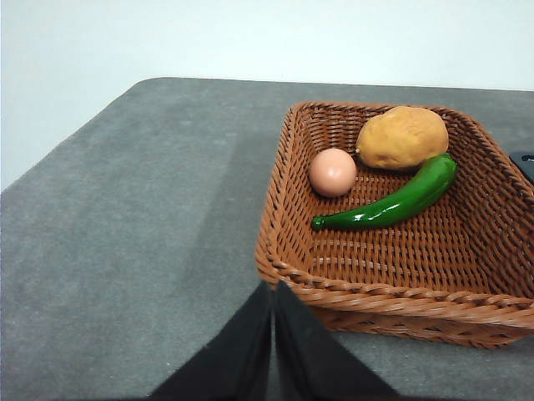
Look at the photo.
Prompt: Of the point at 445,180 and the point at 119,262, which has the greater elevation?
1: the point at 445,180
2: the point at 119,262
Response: 1

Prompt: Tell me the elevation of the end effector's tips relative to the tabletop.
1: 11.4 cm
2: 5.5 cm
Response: 1

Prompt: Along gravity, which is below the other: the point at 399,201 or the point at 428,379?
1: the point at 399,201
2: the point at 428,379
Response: 2

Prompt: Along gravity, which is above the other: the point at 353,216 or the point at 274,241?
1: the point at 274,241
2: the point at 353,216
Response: 1

